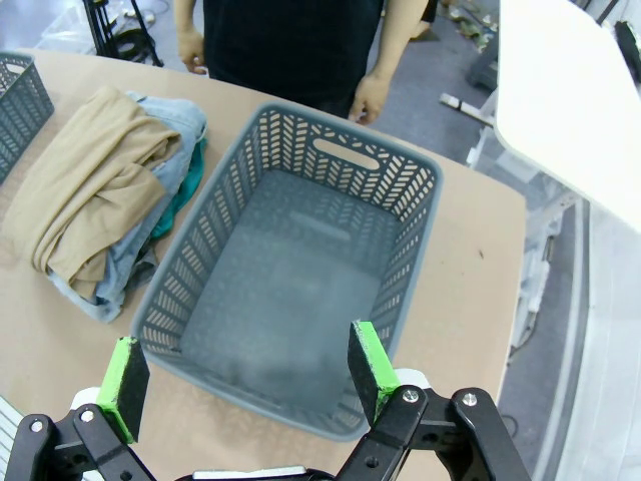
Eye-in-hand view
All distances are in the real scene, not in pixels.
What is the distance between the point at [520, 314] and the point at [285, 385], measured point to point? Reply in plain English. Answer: It's about 134.9 centimeters.
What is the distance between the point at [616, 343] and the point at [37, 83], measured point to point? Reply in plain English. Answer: It's about 197.9 centimeters.
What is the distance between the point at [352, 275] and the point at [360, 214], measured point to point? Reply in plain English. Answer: It's about 8.5 centimeters.
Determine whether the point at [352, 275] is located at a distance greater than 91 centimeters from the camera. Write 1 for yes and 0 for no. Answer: 0
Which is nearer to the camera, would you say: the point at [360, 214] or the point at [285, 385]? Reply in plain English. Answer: Closer: the point at [285, 385]
